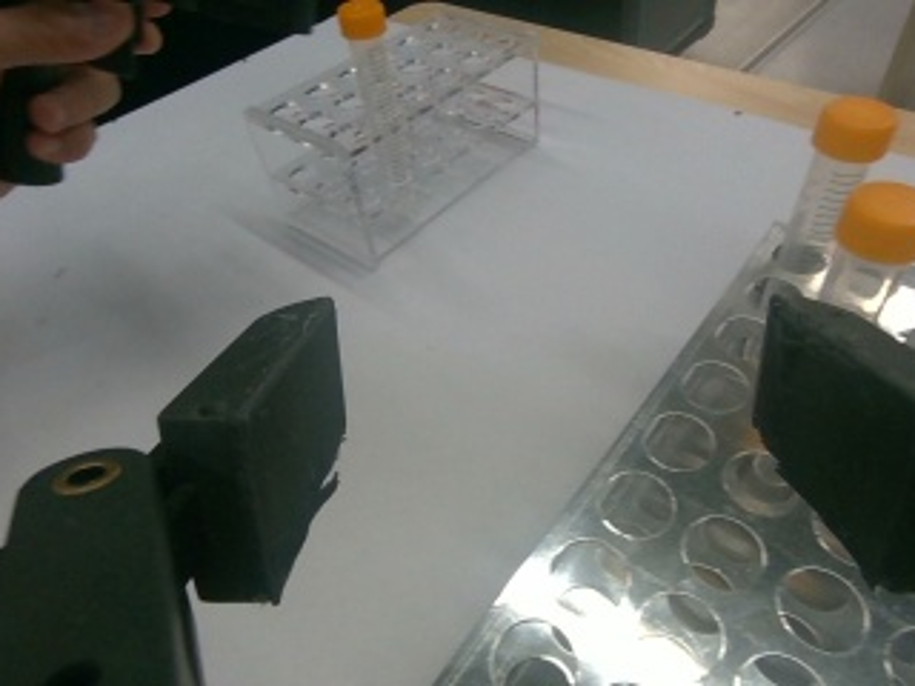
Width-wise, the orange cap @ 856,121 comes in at 21 millimetres.
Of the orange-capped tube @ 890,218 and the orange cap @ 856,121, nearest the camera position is the orange-capped tube.
